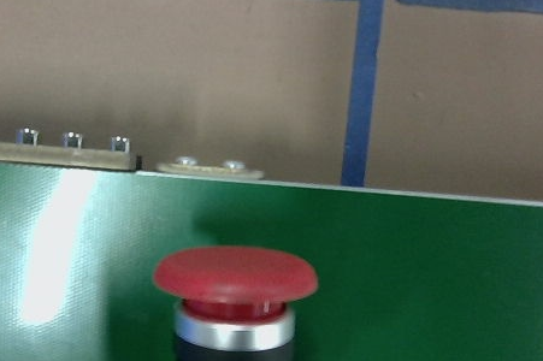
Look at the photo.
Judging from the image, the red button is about four centimetres long.
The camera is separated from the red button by thirteen centimetres.
